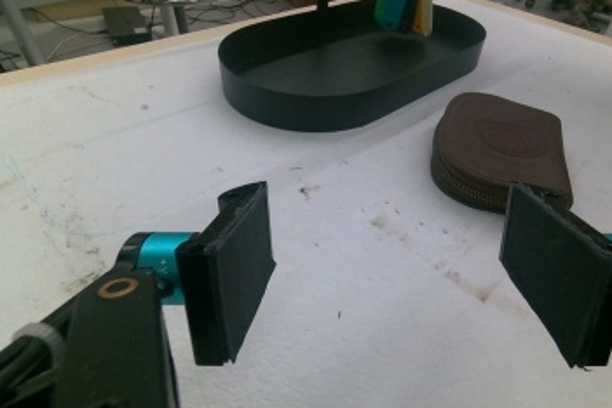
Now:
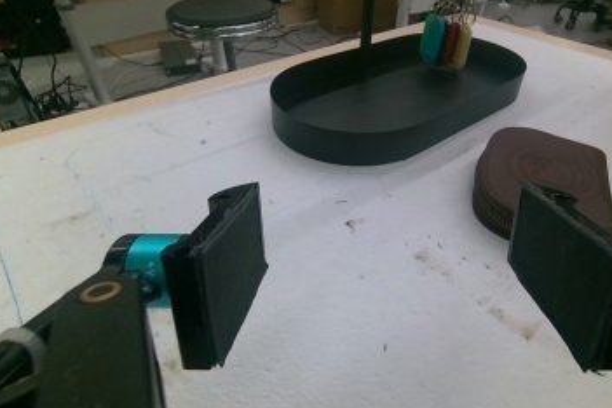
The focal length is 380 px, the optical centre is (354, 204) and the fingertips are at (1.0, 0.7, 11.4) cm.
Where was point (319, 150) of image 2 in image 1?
[274, 116]
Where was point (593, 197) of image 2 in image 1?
[547, 161]
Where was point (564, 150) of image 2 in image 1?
[520, 116]
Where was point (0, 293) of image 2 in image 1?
out of view
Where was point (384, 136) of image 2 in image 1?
[341, 100]
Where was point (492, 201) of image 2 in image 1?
[452, 167]
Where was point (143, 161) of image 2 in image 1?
[75, 127]
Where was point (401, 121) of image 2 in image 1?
[361, 85]
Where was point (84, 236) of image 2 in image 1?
[2, 208]
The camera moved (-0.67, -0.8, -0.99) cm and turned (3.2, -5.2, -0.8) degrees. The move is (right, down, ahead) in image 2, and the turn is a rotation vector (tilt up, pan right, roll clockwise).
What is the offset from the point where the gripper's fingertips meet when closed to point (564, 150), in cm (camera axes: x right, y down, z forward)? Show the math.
Match in image 1: (520, 116)
Lens distortion: small
Without the rotation = (520, 116) rotated by (-3.2, 5.2, 0.8) degrees = (562, 137)
Parallax in y = 137 - 150 = -13 px
Pixels from centre = 137 - 204 = -67 px
Depth = (focal length * move down - pixels from centre * move ahead) / parallax = (380 * (-0.8) - (-67) * (-0.99)) / (-13) = (-304 - 66.33) / (-13) = -370.33 / (-13) = 28.5 cm
Right of the camera ≈ 15.9 cm
Down from the camera ≈ -4.0 cm
Offset = (right, down, depth) - fingertips = (15.9, -4.0, 28.5) - (1.0, 0.7, 11.4) = (14.9, -4.7, 17.1) cm
Between the fingers? no
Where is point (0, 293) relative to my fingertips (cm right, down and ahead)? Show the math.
Match in image 1: out of view, so can't triangulate
Depth by eye ≈ 19.8 cm
Right of the camera ≈ -18.6 cm
Down from the camera ≈ 4.7 cm
Offset = (right, down, depth) - fingertips = (-18.6, 4.7, 19.8) - (1.0, 0.7, 11.4) = (-19.6, 4.0, 8.4) cm
Between the fingers? no
